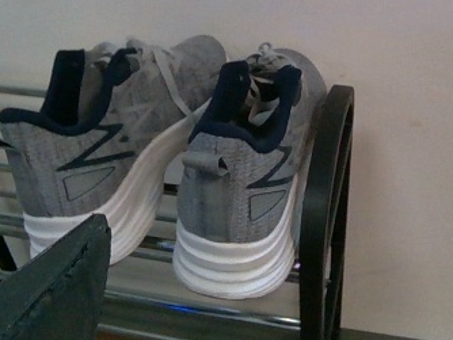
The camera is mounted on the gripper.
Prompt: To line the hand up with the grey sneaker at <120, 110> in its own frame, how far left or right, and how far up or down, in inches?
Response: left by 5.3; down by 5.0

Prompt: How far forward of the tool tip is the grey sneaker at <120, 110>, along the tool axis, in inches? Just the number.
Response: 10.5

